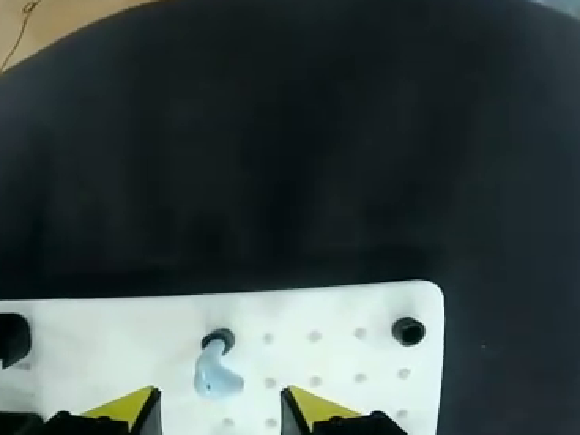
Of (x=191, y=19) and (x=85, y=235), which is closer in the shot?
(x=85, y=235)

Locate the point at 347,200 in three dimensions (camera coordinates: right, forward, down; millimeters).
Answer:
(25, 145, -8)

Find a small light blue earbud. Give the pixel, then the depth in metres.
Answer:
(216, 371), 0.102 metres

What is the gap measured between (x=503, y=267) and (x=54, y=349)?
0.234m

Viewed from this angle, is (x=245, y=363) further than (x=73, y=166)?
No

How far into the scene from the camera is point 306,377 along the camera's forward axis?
0.128 m

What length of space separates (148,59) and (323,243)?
14.2 cm

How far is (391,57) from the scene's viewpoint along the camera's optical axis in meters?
0.157

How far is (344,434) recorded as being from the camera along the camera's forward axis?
0.075 meters

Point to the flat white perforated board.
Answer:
[341, 353]

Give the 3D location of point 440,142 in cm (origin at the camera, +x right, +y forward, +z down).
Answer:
(7.3, 14.8, -3.8)

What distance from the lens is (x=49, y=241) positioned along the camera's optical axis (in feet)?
0.494

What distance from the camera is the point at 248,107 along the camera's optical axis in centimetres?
15.6

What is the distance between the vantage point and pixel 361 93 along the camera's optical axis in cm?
15.4

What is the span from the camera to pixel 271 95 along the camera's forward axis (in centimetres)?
15.6

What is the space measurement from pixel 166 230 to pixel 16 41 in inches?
75.76

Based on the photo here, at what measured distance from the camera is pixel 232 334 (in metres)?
0.131

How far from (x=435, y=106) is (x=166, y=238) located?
0.147 metres

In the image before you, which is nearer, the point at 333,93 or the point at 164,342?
the point at 164,342
